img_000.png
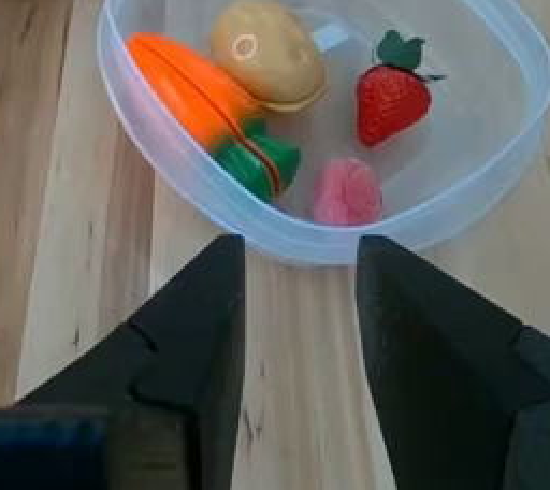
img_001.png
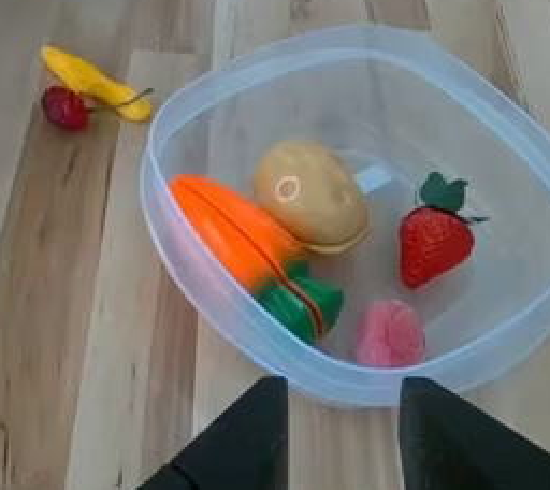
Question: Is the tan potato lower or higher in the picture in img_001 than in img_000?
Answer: lower

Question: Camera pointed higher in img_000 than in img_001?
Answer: no

